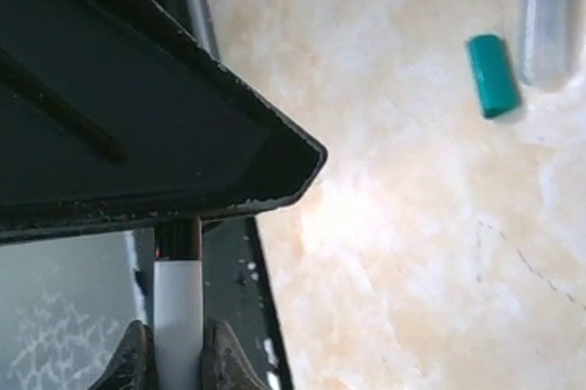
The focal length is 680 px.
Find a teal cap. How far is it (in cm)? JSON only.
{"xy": [488, 52], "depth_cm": 25.2}
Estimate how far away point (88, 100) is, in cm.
11.4
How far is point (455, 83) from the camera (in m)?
0.273
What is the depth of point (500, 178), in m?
0.255
